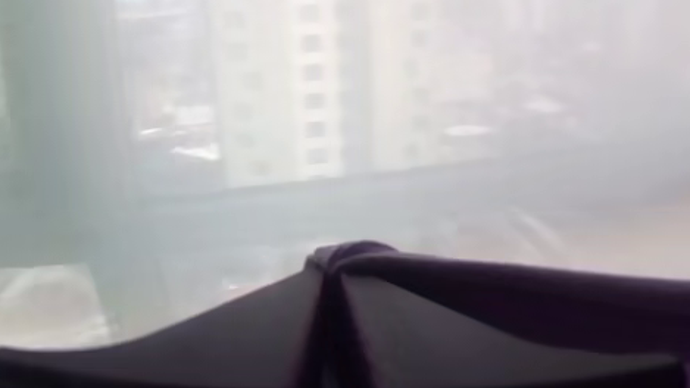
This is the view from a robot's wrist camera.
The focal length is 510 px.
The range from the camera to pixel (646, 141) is 0.66 m.
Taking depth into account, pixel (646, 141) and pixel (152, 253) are 0.70 m apart.
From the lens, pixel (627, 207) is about 0.70 m away.
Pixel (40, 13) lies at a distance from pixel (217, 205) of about 0.30 m.
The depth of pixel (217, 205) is 0.58 m.
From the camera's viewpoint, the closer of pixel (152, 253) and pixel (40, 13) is pixel (40, 13).
